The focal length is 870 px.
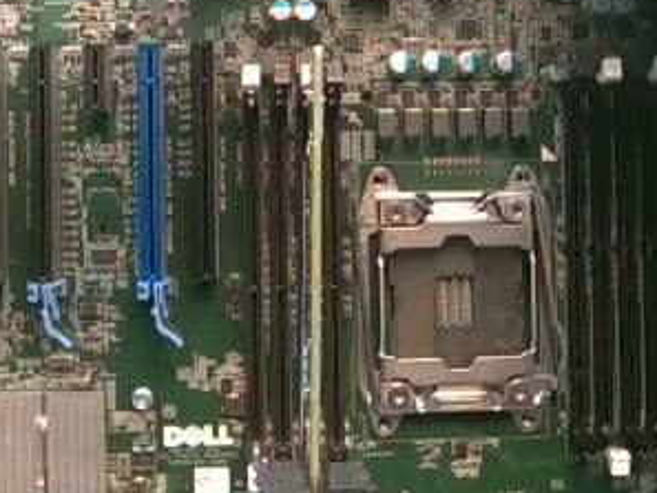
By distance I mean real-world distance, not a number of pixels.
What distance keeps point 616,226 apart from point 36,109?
0.748ft

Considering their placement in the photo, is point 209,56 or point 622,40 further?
point 622,40

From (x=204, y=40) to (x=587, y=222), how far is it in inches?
6.52

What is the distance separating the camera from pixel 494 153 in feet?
1.127

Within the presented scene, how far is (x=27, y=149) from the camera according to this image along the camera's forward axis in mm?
328

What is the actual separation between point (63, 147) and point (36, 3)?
5.7 centimetres

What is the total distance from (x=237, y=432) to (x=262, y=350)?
1.36 inches

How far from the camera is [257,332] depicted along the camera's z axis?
335 millimetres

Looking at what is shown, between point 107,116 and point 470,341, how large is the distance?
0.165 m

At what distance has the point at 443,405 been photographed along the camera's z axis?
34.4 centimetres

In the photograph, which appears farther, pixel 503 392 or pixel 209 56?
pixel 503 392

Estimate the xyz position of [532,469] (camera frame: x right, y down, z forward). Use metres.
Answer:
(0.079, 0.086, 0.354)

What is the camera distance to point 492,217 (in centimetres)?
34.2

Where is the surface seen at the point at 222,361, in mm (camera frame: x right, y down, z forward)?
(-41, 44, 341)

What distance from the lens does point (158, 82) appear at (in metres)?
0.322

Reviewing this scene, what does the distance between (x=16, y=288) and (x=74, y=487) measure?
78 millimetres

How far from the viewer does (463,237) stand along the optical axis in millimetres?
341

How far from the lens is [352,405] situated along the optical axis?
34.6 cm

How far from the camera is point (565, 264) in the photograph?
0.349 meters

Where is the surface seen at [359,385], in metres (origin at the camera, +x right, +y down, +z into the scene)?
(0.011, 0.053, 0.344)
